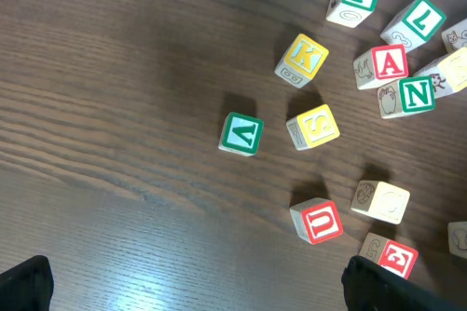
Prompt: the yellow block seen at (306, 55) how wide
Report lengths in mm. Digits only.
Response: 30

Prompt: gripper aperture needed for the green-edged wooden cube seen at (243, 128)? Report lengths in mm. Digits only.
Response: 32

